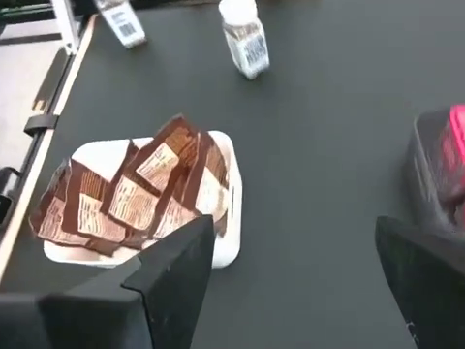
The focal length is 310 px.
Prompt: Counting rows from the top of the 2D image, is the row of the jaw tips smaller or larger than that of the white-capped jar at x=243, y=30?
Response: larger

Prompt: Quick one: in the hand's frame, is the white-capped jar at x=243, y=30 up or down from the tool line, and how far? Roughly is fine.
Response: 9 centimeters up

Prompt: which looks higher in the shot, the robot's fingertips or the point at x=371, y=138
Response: the point at x=371, y=138

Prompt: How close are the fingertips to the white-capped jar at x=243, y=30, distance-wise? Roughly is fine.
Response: 37 centimeters

